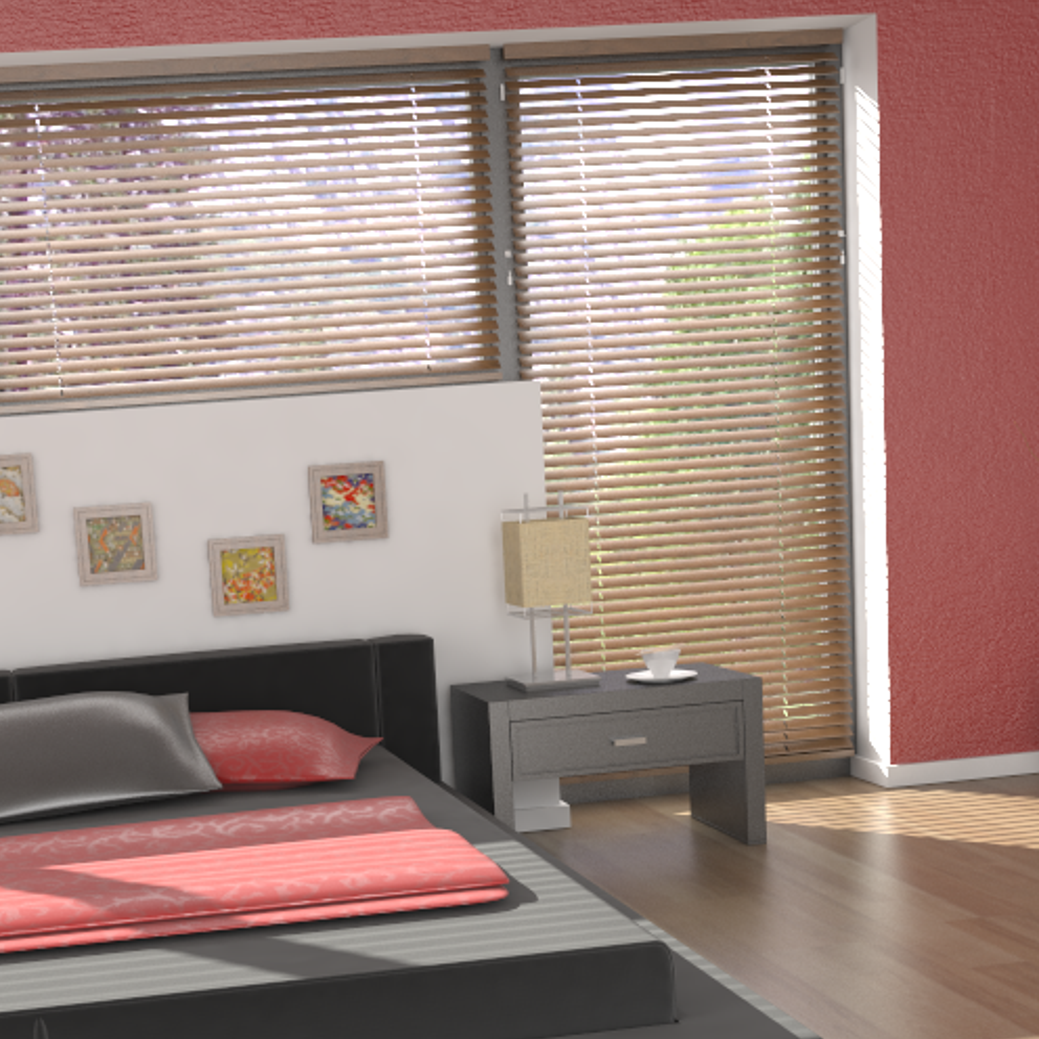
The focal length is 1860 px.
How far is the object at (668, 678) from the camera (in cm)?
472.8
